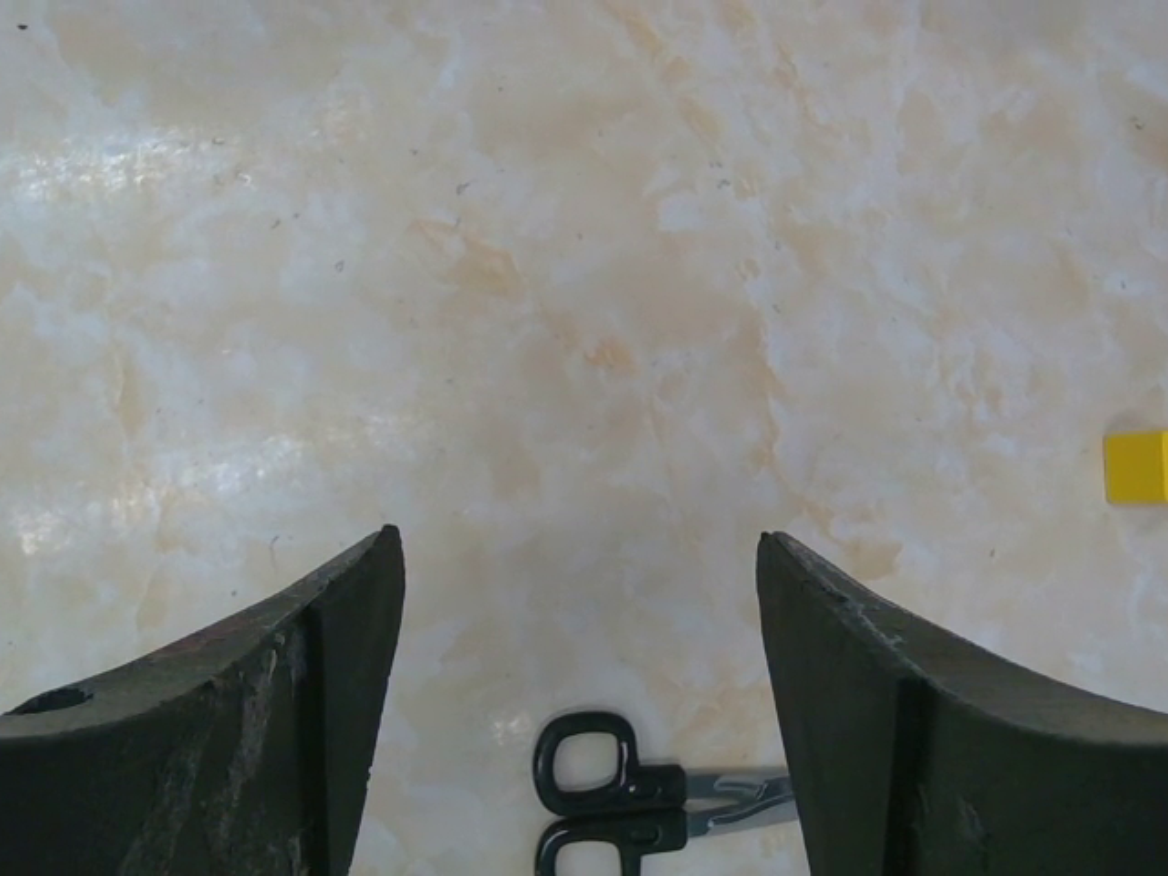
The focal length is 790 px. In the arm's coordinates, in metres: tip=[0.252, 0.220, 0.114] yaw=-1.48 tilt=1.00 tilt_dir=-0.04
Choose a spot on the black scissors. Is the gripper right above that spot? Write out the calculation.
Black scissors: at (661, 803)
Going straight down, the gripper lands at: (518, 544)
Error right in the picture ~ 0.046 m
Error up in the picture ~ -0.080 m
Picture right, in the arm's axes = (cos(yaw), sin(yaw)) = (cos(-1.48), sin(-1.48)) = (0.091, -0.996)
Picture up, in the arm's axes = (-sin(yaw), cos(yaw)) = (0.996, 0.091)
Move = error right * picture right + error up * picture up = 0.046 * (0.091, -0.996) + (-0.080) * (0.996, 0.091) = (-0.075, -0.053) m
New position = tip + move = (0.252, 0.220) + (-0.075, -0.053) = (0.177, 0.167) m
Length of the move = sqrt((-0.075)**2 + (-0.053)**2) = 0.092 m
Lined up (within 0.02 m)? 0.092 >= 0.02, so no
